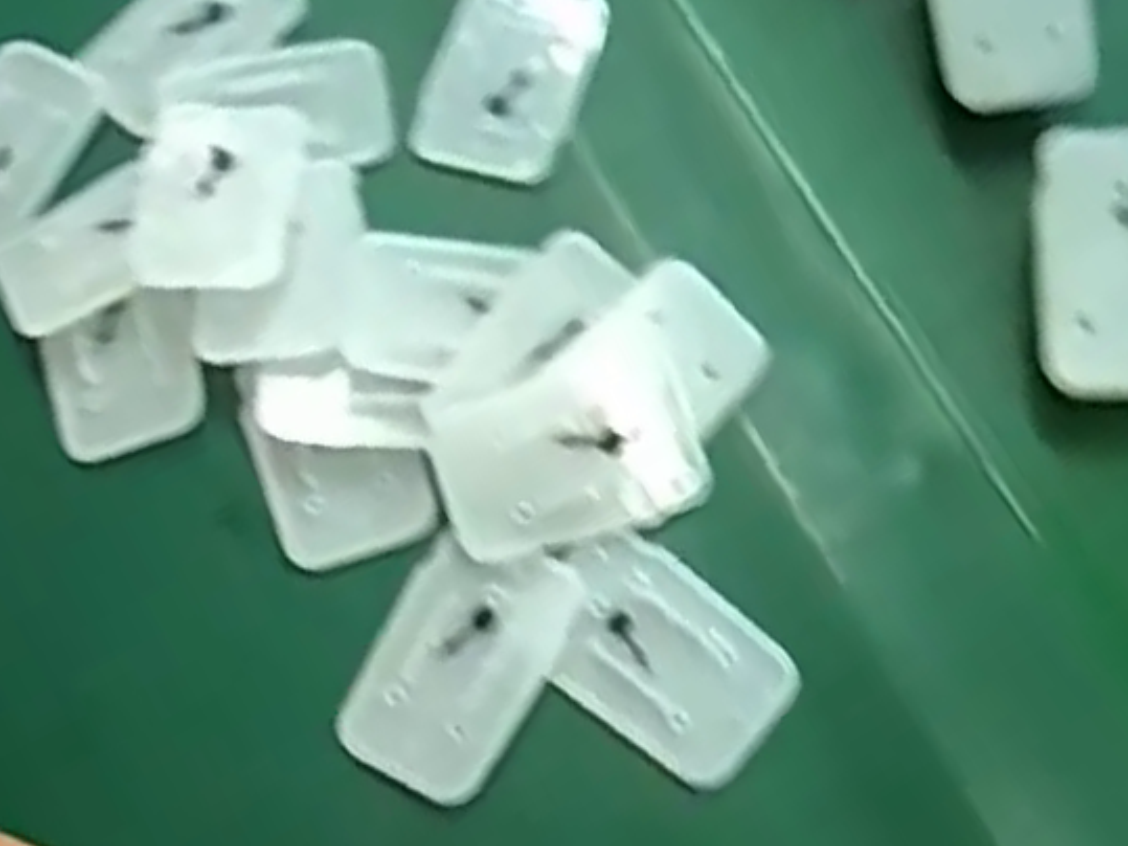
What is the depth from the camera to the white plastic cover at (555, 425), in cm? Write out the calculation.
Opposite edges: (438, 485), (688, 404)
Actual span parallel to the image plane ≈ 7.1 cm
Span in the image = sqrt((688 - 438)^2 + (485 - 404)^2) = 263 px
Focal length ≈ 1440 px
Depth = focal length * actual span / span in the image = 1440 * 7.1 / 263 = 38.9 cm
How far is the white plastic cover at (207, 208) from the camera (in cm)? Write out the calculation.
Opposite edges: (218, 107), (218, 291)
Actual span parallel to the image plane ≈ 5.4 cm
Span in the image = 291 - 107 = 184 px
Depth = focal length * actual span / span in the image = 1440 * 5.4 / 184 = 42.3 cm
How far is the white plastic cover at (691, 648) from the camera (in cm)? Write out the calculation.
Opposite edges: (565, 558), (778, 725)
Actual span parallel to the image plane ≈ 7.1 cm
Span in the image = sqrt((778 - 565)^2 + (725 - 558)^2) = 271 px
Depth = focal length * actual span / span in the image = 1440 * 7.1 / 271 = 37.7 cm
